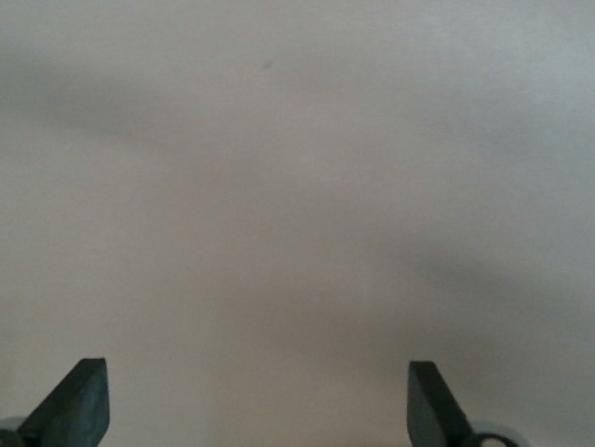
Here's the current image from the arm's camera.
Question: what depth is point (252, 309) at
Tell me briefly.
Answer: 0.404 m, roughly.

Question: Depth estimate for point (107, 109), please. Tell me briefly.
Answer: Approximately 0.327 m.

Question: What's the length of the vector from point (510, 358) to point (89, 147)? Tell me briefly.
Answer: Best guess: 0.380 m.

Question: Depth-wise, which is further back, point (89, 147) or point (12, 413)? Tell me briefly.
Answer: Point (12, 413) lies farther out.

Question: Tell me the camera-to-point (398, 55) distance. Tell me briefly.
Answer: Estimated at 0.327 m.

